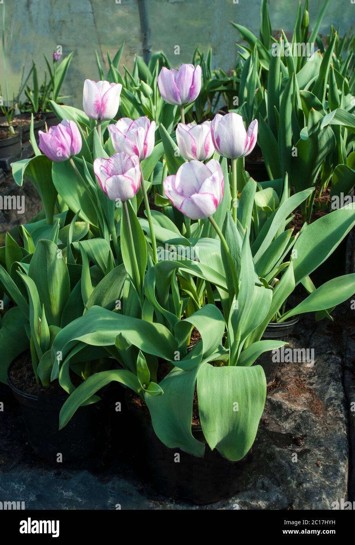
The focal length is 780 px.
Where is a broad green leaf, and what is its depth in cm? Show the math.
Position in the image: (225, 409)
Opposite edges: (230, 459), (231, 367)
Size in pixels = sqrt((231 - 230)^2 + (459 - 367)^2) = 92 px
Physical size ≈ 11.8 cm
Distance from the camera = focal length * physical size / size in pixels = 780 * 11.8 / 92 = 100.0 cm
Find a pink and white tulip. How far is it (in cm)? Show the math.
Position in the image: (196, 188)
Opposite edges: (174, 205), (221, 169)
Size in pixels = sqrt((221 - 174)^2 + (205 - 169)^2) = 59 px
Physical size ≈ 7.4 cm
Distance from the camera = focal length * physical size / size in pixels = 780 * 7.4 / 59 = 97.8 cm
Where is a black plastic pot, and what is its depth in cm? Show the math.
Position in the image: (187, 466)
Opposite edges: (131, 436), (236, 491)
Size in pixels = sqrt((236 - 131)^2 + (491 - 436)^2) = 119 px
Physical size ≈ 17.4 cm
Distance from the camera = focal length * physical size / size in pixels = 780 * 17.4 / 119 = 114.1 cm
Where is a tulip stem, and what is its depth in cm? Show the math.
Position in the image: (133, 249)
Opposite edges: (125, 200), (140, 298)
Size in pixels = sqrt((140 - 125)^2 + (298 - 200)^2) = 99 px
Physical size ≈ 14.2 cm
Distance from the camera = focal length * physical size / size in pixels = 780 * 14.2 / 99 = 111.9 cm
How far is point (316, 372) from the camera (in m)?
1.424
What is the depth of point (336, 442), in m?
1.257
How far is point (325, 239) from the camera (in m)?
1.264
